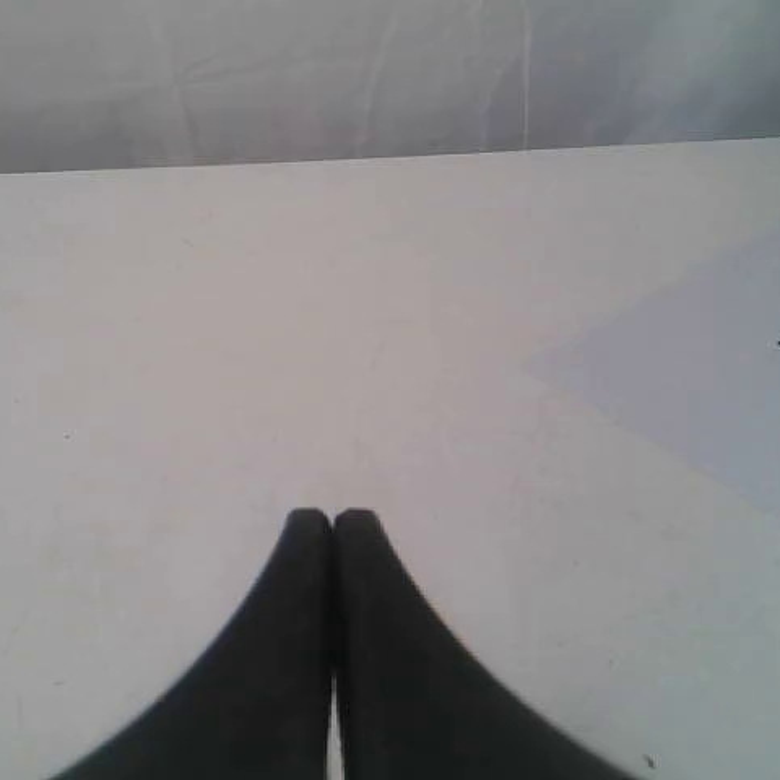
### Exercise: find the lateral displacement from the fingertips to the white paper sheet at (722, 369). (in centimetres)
right by 20.8

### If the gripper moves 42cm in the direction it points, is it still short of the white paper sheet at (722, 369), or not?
No.

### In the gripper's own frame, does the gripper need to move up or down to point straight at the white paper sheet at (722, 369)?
down

